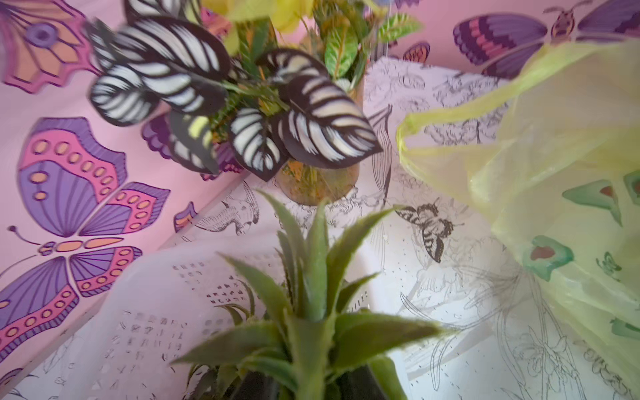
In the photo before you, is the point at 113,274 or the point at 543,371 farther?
the point at 113,274

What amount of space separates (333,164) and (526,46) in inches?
20.85

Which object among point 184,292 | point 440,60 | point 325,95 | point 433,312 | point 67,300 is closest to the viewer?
point 325,95

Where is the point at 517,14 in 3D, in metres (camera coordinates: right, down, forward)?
(0.372, -0.302, 0.399)

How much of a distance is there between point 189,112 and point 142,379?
257 millimetres

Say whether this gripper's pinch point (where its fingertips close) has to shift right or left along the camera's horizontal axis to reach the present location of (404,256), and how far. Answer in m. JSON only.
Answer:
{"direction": "right", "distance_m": 0.122}

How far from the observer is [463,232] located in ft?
0.956

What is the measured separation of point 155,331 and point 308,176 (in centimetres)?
24.9

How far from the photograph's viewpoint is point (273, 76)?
140 millimetres

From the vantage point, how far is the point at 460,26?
1.522 feet

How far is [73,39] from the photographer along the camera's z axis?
235 mm

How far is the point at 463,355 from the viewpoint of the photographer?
224mm

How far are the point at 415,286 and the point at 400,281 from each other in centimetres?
1.7

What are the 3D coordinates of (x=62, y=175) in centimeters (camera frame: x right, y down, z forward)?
(-29.5, -2.3, 26.8)

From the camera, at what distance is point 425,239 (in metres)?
0.295

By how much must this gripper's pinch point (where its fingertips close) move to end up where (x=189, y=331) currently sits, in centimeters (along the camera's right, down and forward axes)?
(-15.4, 11.3, 19.3)

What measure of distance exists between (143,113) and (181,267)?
153mm

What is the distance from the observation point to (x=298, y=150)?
0.508 ft

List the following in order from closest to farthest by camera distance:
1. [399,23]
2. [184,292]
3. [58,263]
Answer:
1. [399,23]
2. [184,292]
3. [58,263]

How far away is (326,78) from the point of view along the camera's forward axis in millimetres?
120

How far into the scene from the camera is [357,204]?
345 mm

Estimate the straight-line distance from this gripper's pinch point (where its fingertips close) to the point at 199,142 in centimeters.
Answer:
11.6

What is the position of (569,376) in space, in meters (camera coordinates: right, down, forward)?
(0.235, 0.152, 0.203)

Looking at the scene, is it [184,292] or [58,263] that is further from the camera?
[58,263]

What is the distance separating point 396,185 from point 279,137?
0.803ft

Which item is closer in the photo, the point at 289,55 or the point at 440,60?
the point at 289,55

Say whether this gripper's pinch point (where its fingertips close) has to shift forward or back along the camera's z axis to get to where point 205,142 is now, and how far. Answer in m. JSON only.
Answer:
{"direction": "forward", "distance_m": 0.048}
